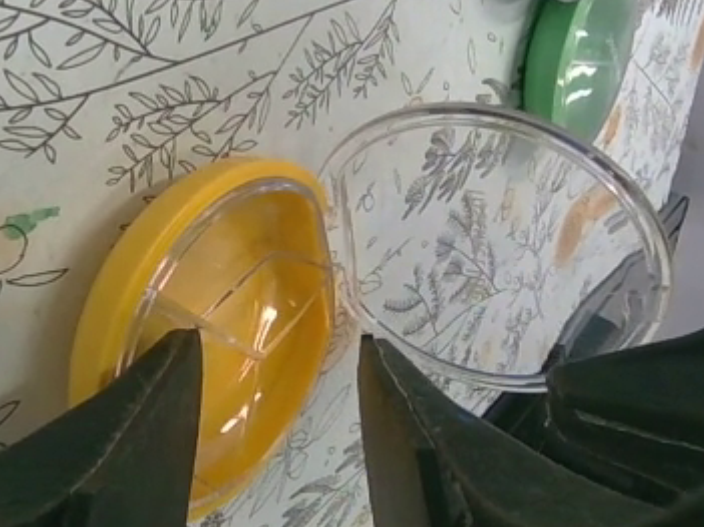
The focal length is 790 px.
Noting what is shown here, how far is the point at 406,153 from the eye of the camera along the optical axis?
8.88 inches

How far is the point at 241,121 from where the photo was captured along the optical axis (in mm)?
159

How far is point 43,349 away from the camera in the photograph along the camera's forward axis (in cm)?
13.3

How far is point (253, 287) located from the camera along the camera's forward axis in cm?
16.6

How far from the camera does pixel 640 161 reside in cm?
49.3

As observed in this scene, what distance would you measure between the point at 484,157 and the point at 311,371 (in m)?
0.12

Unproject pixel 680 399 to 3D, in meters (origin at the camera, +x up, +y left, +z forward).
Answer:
(-0.024, -0.058, 0.143)

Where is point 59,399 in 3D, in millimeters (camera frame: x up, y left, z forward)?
(-25, 53, 139)

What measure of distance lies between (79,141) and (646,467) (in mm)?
114

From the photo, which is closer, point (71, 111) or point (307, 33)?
point (71, 111)

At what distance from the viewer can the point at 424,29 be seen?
21.2 cm

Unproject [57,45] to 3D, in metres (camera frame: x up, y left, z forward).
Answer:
(0.033, 0.045, 0.116)

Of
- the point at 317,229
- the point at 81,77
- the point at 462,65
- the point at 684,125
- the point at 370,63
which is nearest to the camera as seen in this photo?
the point at 81,77

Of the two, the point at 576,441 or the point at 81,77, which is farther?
the point at 576,441

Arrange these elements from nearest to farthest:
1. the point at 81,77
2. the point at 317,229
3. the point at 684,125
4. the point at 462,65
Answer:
1. the point at 81,77
2. the point at 317,229
3. the point at 462,65
4. the point at 684,125

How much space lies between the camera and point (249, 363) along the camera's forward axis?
171 mm

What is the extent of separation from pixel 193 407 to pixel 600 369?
7.8 cm

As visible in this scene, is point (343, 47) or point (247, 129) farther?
point (343, 47)

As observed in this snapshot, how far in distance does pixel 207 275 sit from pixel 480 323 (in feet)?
0.62

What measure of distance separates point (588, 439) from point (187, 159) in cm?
9.3

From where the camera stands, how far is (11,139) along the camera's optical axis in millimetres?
115

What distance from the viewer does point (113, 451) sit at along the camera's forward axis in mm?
87
